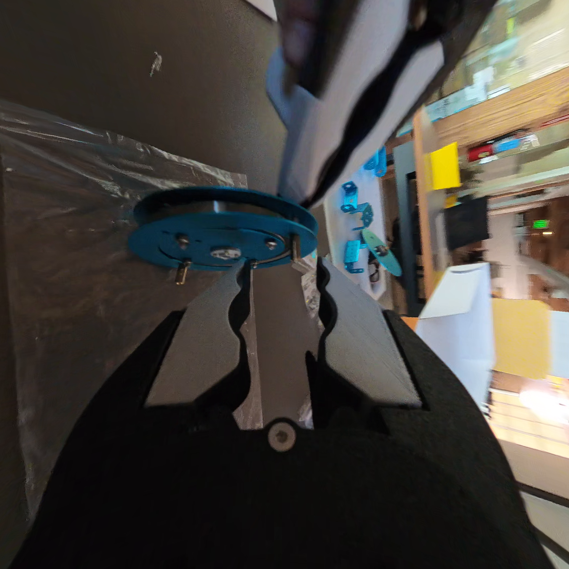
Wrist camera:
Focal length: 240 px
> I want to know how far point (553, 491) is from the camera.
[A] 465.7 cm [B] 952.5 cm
A
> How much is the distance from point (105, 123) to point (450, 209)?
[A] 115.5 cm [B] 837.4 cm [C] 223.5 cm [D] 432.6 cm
C
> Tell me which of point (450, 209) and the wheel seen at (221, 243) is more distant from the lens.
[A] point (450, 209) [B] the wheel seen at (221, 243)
A
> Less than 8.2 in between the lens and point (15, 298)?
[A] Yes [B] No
A
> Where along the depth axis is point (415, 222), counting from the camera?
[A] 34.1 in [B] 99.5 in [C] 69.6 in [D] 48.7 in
D
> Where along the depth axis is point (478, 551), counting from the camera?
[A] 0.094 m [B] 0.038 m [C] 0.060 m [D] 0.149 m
B
